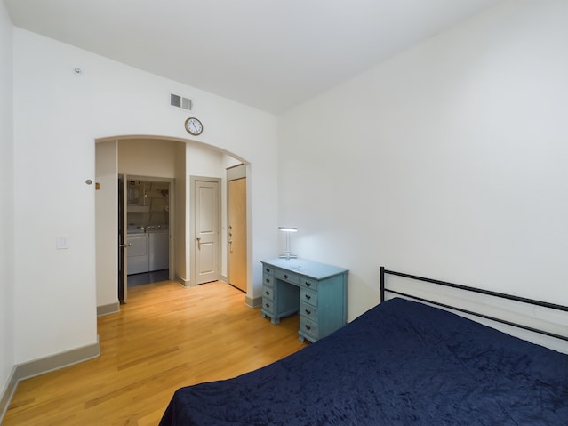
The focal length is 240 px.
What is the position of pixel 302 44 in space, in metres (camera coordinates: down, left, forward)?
(-1.58, -0.18, 2.24)

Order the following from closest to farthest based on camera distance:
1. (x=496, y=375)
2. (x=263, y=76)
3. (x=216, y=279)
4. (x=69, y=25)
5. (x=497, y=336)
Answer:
(x=496, y=375) → (x=497, y=336) → (x=69, y=25) → (x=263, y=76) → (x=216, y=279)

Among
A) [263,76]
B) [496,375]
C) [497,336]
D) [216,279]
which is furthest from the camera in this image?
[216,279]

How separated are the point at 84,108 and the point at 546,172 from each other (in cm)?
387

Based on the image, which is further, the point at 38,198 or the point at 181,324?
the point at 181,324

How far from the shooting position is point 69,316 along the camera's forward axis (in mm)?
2287

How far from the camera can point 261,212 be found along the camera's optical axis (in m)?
3.78

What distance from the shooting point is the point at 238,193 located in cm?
446

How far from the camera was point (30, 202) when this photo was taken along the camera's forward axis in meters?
2.11

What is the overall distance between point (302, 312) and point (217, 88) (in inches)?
118

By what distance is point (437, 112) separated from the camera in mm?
2087

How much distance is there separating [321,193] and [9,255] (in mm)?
3074

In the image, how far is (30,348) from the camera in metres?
2.12

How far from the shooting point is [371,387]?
1285mm

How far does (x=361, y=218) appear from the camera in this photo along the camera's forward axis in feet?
8.81

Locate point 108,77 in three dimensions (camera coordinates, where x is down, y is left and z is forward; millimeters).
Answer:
(-1407, 1824, 2469)

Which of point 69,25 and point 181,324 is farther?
point 181,324

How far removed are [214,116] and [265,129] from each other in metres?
0.87

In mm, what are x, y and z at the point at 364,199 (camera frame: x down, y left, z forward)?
(-148, -900, 2646)

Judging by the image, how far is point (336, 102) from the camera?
2977mm

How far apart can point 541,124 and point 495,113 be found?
0.91 feet

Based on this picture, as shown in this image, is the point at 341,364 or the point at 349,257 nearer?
the point at 341,364

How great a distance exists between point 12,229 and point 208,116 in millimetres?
2252
